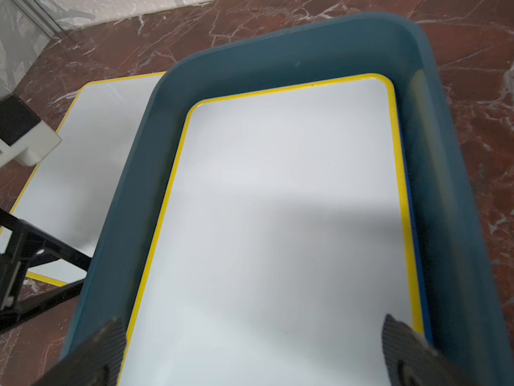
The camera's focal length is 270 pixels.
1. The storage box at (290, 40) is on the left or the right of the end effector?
right
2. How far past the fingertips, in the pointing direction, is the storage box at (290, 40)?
21.7 centimeters
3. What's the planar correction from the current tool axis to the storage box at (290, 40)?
3.5 centimeters to the right, 8.7 centimeters up
